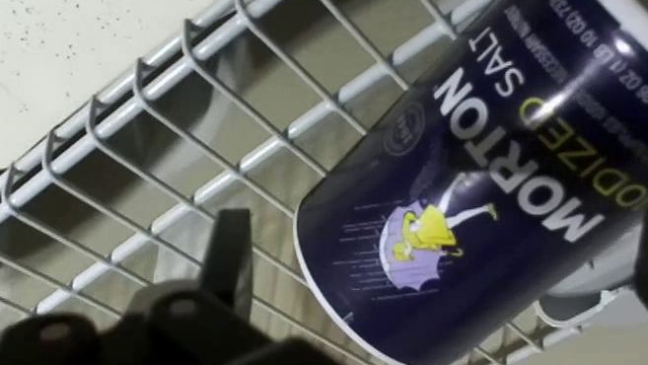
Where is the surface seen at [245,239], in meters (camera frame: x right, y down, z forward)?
(-0.015, 0.011, 0.141)

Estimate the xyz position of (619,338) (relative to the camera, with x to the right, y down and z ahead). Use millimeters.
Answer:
(171, 90, 427)

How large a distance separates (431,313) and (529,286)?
0.031 metres

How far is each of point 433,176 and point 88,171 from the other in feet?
0.466

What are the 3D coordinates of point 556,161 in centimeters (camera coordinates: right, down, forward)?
(6.3, -0.6, 19.8)

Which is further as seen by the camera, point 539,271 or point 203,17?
point 203,17

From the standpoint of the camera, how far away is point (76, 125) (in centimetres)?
28.4

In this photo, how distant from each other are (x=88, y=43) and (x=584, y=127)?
39.1 cm

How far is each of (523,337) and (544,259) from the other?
224mm

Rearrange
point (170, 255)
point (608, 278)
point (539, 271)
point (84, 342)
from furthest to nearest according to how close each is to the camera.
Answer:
point (608, 278), point (170, 255), point (539, 271), point (84, 342)

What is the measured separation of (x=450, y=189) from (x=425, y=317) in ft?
0.151

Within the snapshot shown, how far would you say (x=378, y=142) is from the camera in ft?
0.784

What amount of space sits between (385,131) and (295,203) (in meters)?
0.085

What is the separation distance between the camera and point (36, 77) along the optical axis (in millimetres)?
514

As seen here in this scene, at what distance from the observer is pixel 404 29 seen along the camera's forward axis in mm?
258

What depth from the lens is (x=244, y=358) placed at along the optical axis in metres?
0.097

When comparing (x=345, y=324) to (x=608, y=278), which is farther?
(x=608, y=278)

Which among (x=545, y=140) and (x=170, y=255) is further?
(x=170, y=255)

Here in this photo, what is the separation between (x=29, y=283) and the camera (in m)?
0.321

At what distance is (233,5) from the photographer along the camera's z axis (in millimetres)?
256

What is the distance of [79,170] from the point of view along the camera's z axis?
0.284 metres

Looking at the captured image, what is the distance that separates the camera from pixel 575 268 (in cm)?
22.6

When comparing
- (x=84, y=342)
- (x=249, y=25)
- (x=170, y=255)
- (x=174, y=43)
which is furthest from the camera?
(x=170, y=255)
